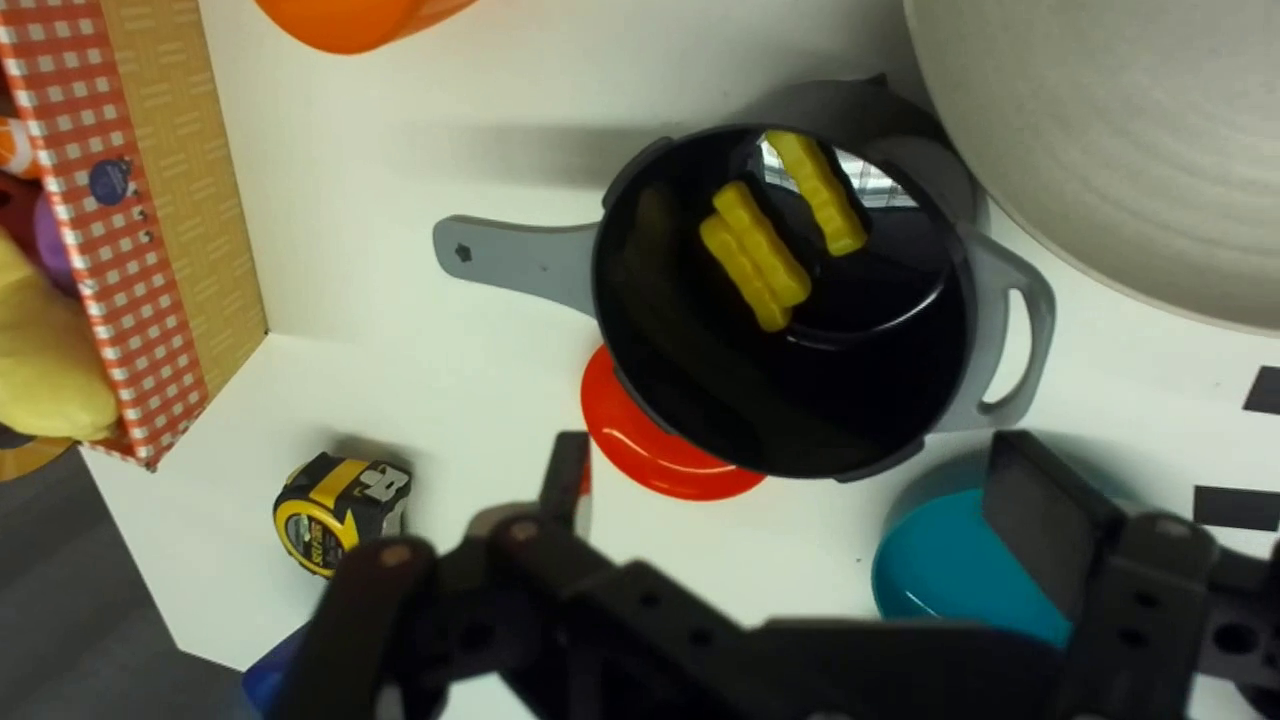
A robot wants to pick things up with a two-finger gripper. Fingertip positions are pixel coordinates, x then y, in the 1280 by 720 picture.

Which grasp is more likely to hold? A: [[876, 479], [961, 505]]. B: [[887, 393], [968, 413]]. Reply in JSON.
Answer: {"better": "A", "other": "misses"}

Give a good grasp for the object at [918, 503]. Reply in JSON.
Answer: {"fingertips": [[854, 519], [925, 539]]}

